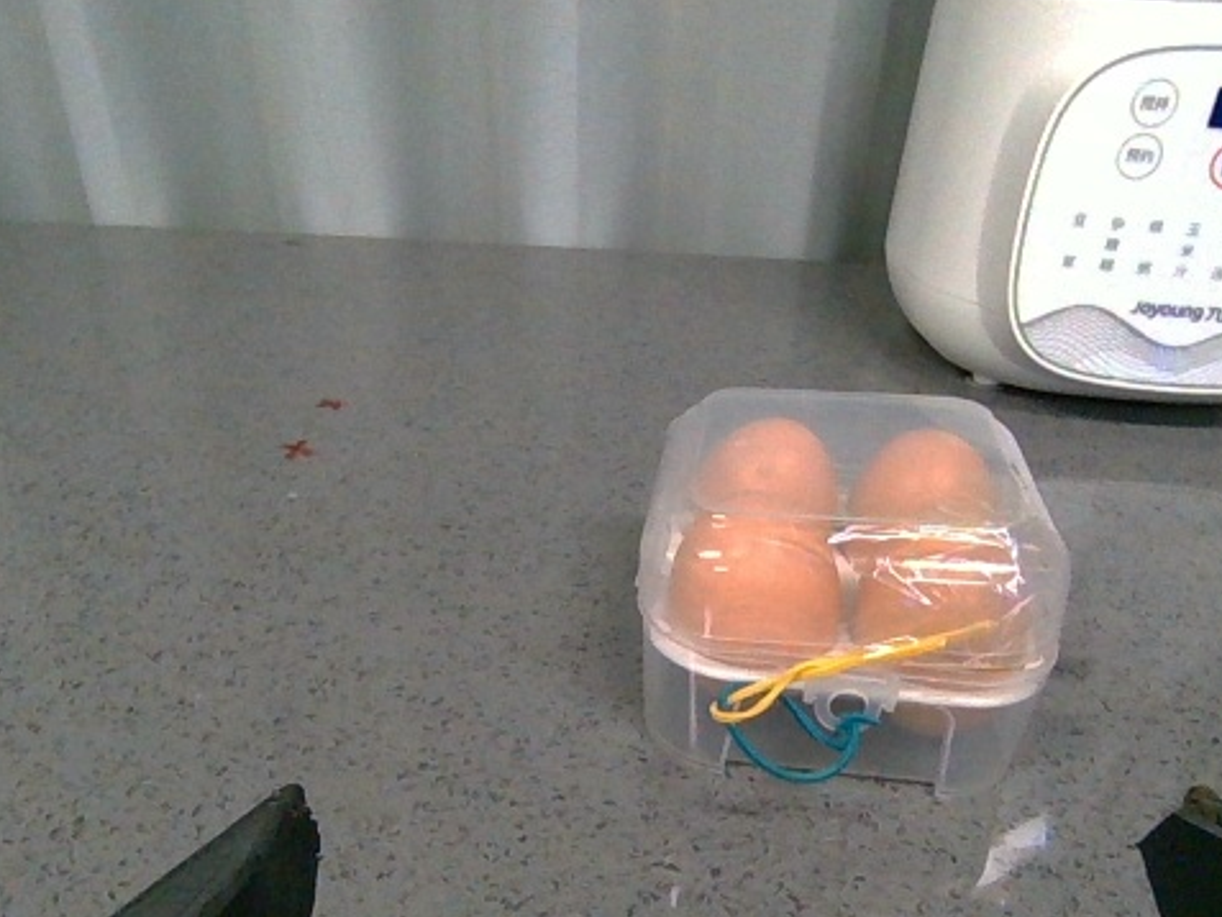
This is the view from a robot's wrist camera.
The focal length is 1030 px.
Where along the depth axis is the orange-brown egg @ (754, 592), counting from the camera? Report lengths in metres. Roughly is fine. 0.23
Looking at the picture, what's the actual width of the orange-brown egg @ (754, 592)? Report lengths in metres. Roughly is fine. 0.04
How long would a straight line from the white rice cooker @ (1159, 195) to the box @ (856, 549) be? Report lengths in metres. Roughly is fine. 0.26
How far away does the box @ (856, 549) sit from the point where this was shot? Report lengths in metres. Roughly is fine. 0.24
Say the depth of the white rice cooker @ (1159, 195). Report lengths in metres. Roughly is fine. 0.40
